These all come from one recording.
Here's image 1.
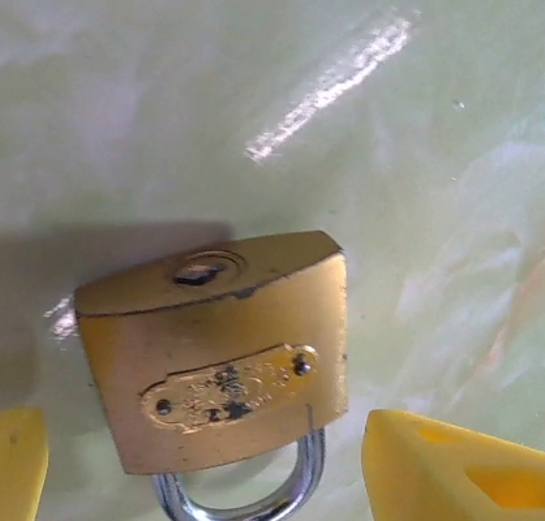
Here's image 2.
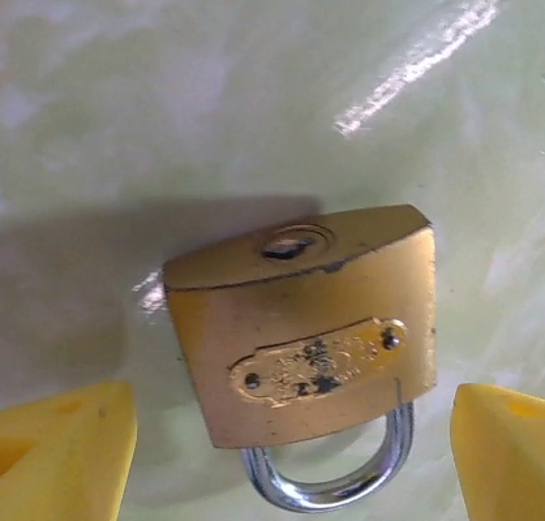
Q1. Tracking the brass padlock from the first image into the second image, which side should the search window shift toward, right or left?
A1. right

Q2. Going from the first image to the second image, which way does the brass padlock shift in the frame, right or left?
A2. right

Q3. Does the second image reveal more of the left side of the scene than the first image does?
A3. yes

